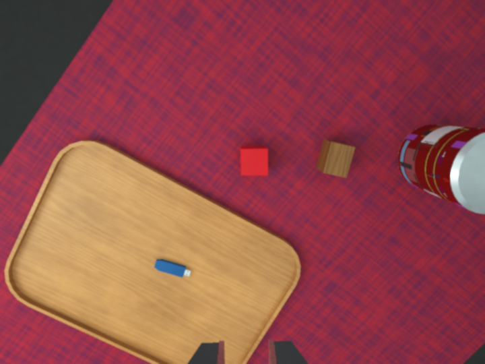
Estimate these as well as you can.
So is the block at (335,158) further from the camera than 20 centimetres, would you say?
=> yes
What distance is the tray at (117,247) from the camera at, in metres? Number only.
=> 0.421
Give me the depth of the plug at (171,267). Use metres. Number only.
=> 0.422
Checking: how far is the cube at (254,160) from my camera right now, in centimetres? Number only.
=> 37.7
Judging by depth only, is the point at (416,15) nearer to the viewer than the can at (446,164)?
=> no
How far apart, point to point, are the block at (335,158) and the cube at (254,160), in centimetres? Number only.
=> 8.7
